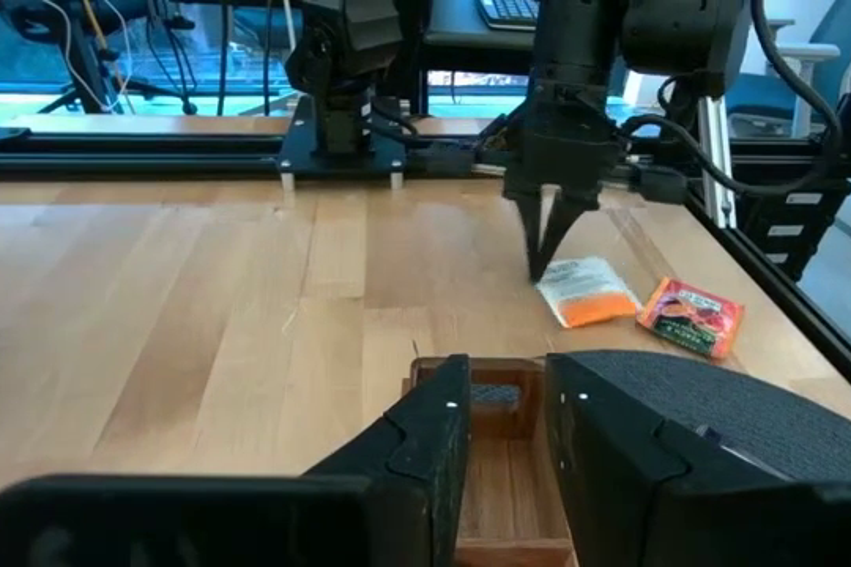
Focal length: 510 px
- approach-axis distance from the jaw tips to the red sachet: 25.6 centimetres
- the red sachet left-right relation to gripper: right
